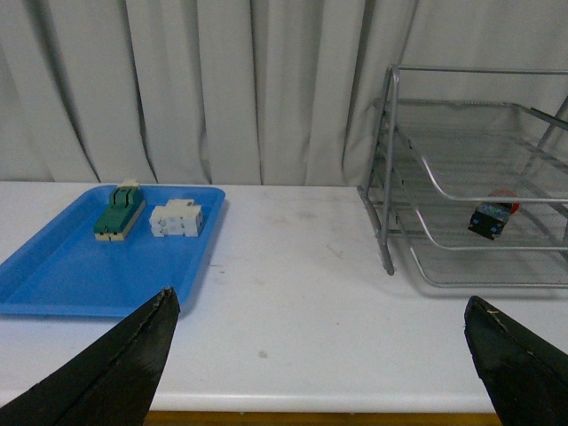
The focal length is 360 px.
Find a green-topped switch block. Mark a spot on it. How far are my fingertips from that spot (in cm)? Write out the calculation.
Where the fingertips would meet: at (314, 292), depth ≈ 10.2 cm
Green-topped switch block: at (119, 213), depth ≈ 59.4 cm
Forward = object depth - fingertip depth = 59.4 - 10.2 = 49.2 cm
Right of the fingertips ≈ -28.6 cm
Down from the fingertips ≈ -2.9 cm
Total distance = sqrt(forward^2 + right^2 + down^2) = sqrt(49.2^2 + (-28.6)^2 + (-2.9)^2) = 57.0 cm
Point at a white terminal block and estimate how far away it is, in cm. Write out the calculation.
Location: (176, 218)
Edge pixels: (150, 217), (202, 217)
Size in pixels = 202 - 150 = 52 px
Physical size ≈ 8.4 cm
Distance from the camera = focal length * physical size / size in pixels = 360 * 8.4 / 52 = 58.2 cm
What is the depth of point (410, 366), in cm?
38.5
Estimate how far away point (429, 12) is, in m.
0.567
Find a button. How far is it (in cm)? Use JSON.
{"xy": [493, 216], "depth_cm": 49.0}
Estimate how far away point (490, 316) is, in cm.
8.8
